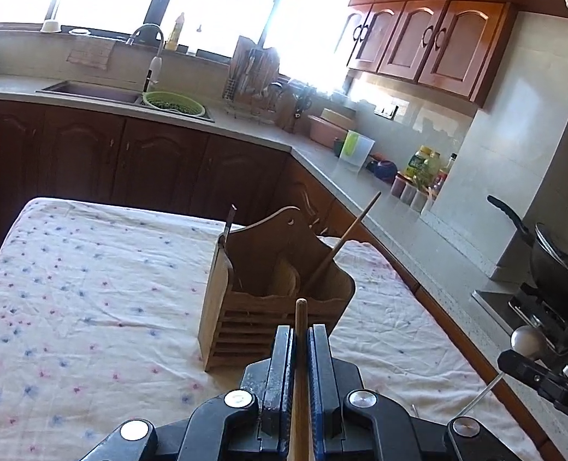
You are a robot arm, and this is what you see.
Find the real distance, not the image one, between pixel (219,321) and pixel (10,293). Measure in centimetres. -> Around 28.3 centimetres.
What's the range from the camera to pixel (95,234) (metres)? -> That's 0.495 metres.
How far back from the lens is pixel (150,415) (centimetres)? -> That's 27.3 centimetres.
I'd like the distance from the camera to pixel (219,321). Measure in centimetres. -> Pixel (219,321) sits about 31.9 centimetres away.
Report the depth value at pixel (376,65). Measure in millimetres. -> Pixel (376,65) sits about 1414 millimetres away.
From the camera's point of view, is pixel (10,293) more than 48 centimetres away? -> No
